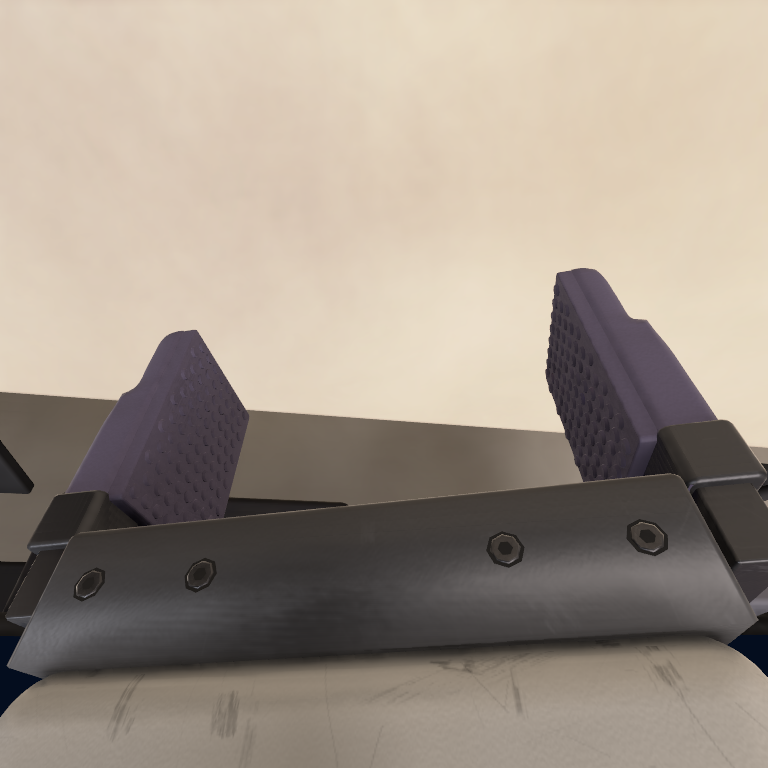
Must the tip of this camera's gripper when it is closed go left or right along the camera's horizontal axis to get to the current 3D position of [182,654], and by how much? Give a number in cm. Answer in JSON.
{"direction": "left", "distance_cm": 2.5}

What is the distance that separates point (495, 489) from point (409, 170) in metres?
1.274

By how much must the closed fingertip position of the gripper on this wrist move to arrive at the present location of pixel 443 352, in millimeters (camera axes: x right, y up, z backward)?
(46, 15, -211)

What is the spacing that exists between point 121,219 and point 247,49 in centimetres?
11.7

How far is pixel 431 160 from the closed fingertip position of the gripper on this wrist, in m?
0.154

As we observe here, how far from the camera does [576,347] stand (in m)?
0.102

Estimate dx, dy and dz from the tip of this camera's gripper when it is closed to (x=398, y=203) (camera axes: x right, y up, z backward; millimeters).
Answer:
(9, 93, -123)

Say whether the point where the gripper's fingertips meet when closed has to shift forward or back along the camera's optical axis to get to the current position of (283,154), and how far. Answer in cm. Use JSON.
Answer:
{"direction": "forward", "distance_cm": 10.1}

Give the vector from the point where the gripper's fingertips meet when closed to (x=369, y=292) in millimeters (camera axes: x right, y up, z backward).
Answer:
(-9, 52, -168)

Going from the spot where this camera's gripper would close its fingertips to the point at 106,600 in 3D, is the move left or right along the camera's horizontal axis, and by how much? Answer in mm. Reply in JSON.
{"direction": "left", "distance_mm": 39}

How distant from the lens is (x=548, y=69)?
210 millimetres

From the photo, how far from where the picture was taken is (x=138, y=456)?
0.094 metres

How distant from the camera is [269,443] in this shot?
1.363 m

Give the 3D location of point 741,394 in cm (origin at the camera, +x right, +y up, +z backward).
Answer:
(31.2, -0.9, -39.6)

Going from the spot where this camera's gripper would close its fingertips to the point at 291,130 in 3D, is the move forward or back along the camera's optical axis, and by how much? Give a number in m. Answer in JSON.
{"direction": "forward", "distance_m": 0.093}

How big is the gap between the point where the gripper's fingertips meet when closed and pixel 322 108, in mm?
154

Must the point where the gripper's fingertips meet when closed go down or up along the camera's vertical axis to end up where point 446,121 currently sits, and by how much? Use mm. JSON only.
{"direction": "up", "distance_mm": 121}

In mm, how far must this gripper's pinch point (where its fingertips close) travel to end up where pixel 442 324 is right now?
198

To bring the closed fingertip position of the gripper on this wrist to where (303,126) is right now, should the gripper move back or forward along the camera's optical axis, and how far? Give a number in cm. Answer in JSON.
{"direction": "forward", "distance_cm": 9.2}

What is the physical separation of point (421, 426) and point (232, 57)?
1351 mm
